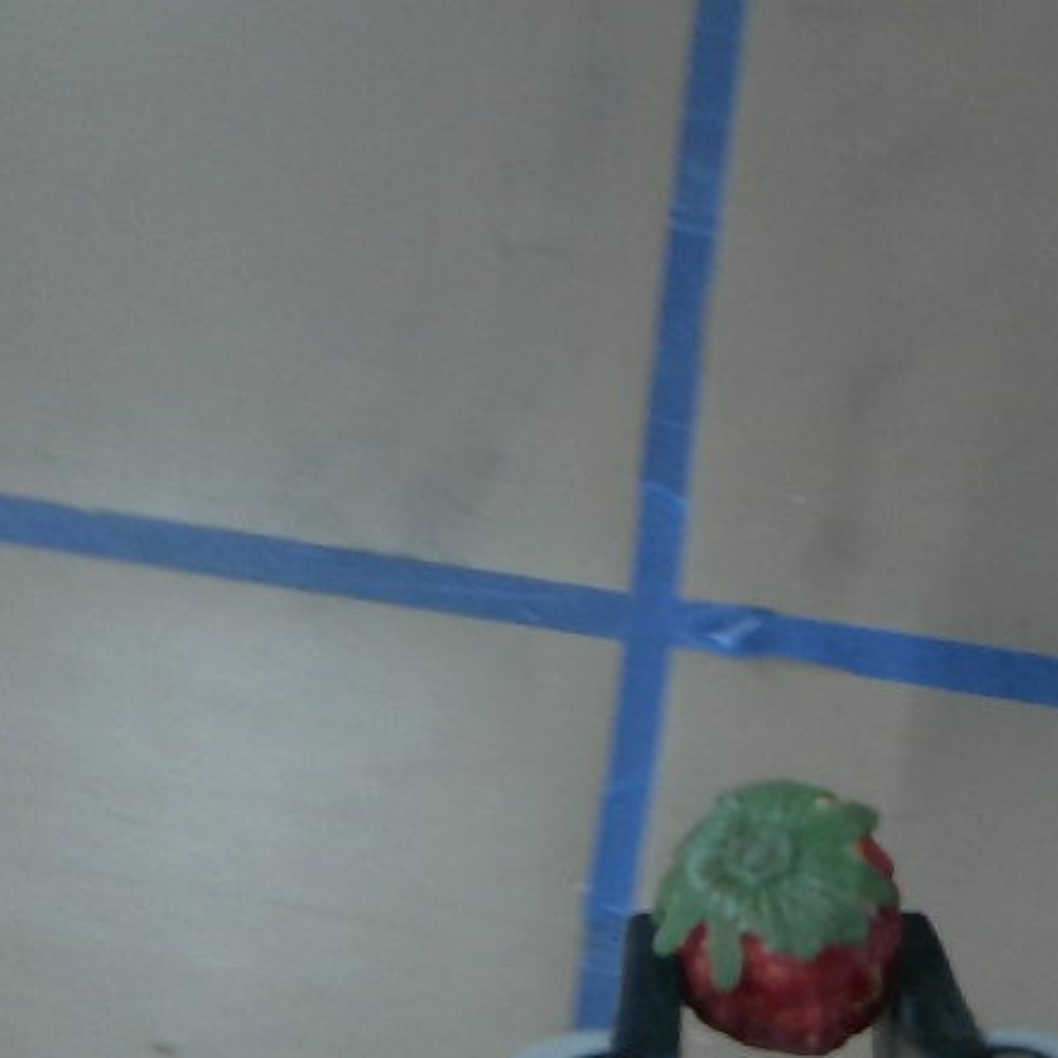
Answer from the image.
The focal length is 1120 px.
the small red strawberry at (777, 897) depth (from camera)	13.3 cm
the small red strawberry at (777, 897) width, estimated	3.1 cm
